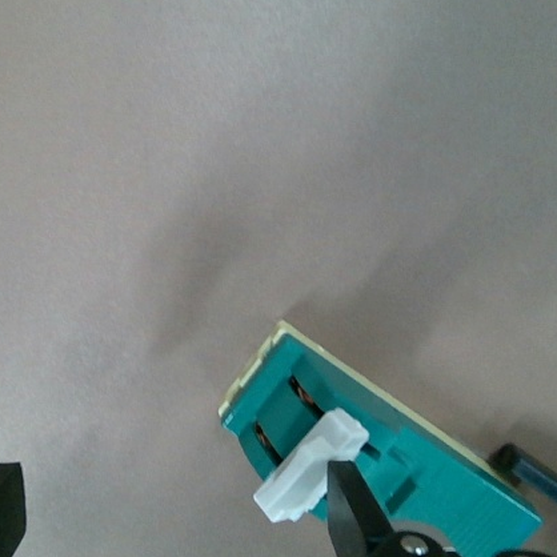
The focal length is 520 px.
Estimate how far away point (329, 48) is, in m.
0.193
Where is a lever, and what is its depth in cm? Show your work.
Pixel: (309, 463)
Opposite edges: (267, 518), (355, 420)
Span in the image = sqrt((355 - 267)^2 + (518 - 420)^2) = 132 px
True span ≈ 4.3 cm
Distance from the camera = focal length * true span / span in the image = 520 * 4.3 / 132 = 16.9 cm
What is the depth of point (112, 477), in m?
0.230
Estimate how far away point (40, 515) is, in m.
0.236
